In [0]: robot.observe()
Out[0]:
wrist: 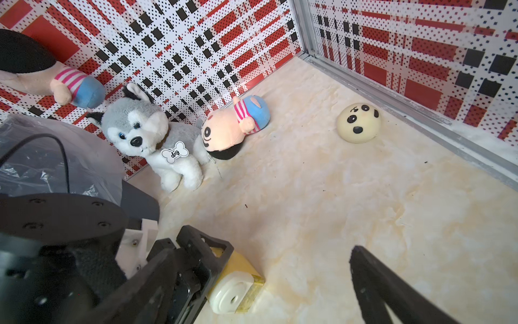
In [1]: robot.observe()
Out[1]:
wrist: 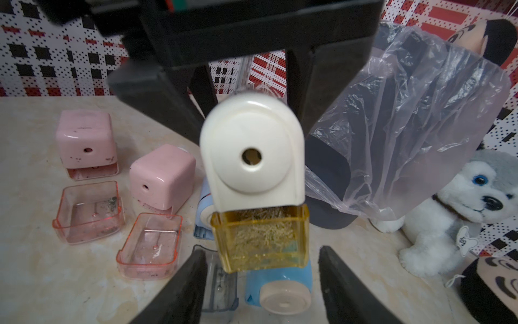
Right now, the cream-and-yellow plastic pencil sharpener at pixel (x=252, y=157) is 2 inches from the gripper tips.
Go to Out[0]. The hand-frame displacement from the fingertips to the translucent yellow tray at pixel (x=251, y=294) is 1 inch to the left, 7 inches down and 3 inches forward.
